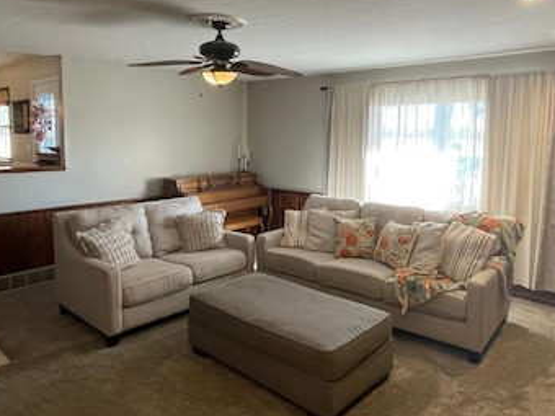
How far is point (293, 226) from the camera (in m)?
4.168
